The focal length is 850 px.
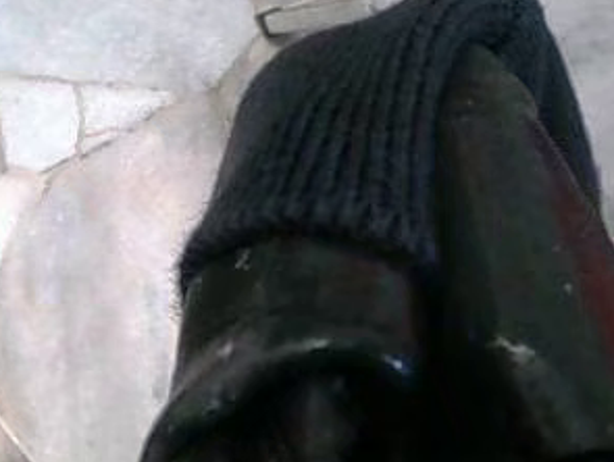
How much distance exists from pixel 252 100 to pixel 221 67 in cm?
73.8

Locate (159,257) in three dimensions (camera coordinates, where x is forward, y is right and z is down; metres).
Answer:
(0.740, -0.126, 0.021)

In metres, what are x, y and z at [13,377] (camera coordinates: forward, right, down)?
(0.710, -0.237, 0.118)

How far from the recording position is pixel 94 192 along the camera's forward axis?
2.503 ft

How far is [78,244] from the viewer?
747 millimetres

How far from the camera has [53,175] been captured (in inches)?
30.35

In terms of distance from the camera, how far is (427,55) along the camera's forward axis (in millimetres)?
72

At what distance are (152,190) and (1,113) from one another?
166 millimetres

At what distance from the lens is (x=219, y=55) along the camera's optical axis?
801 millimetres

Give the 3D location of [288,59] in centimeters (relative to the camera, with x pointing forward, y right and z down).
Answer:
(7.7, -0.2, -1.6)

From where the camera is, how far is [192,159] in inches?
30.24

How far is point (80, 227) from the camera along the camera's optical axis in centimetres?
75.2

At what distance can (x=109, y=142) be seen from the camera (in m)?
0.779

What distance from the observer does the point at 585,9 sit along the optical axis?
0.802m
